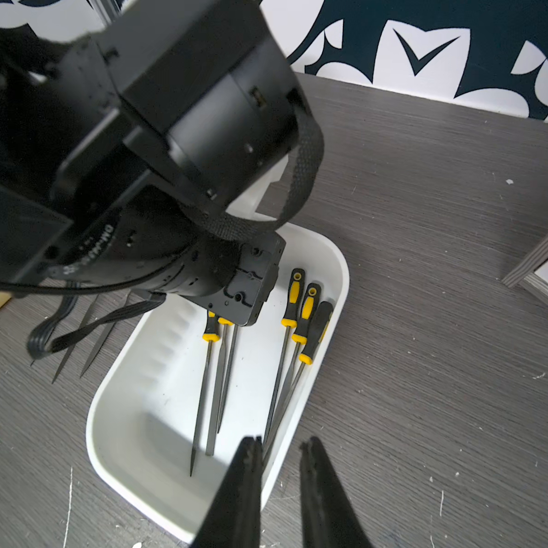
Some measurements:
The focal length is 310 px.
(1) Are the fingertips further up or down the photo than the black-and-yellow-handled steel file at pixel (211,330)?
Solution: Down
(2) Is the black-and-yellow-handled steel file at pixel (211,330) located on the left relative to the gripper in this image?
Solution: Yes
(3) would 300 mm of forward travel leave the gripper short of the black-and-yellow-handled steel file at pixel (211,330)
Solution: No
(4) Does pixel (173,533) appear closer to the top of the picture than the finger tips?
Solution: No
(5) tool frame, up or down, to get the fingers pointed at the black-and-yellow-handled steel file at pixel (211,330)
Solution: Down
